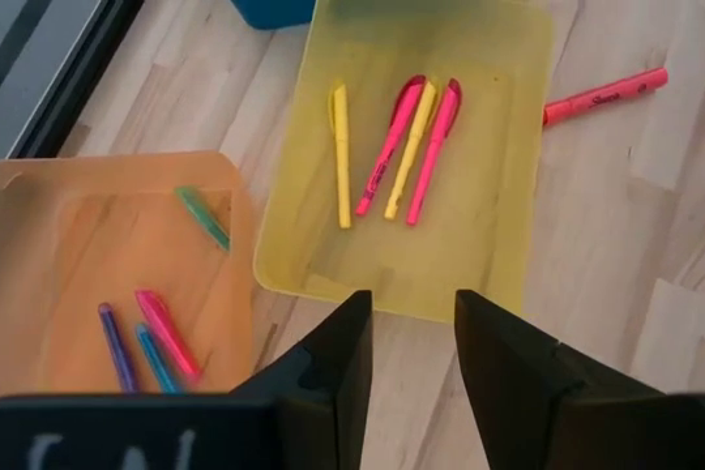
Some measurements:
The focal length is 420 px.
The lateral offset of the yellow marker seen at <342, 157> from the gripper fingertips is 4.2cm left.
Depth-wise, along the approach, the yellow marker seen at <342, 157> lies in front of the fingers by 27.2cm.
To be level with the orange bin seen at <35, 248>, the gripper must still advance 22.4cm.
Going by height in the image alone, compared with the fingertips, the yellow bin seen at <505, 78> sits higher.
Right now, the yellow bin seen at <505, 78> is 34.2cm from the gripper tips.
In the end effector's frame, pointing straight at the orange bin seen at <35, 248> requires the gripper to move down.
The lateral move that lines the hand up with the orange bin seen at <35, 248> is 29.4cm left.
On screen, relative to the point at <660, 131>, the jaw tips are lower.
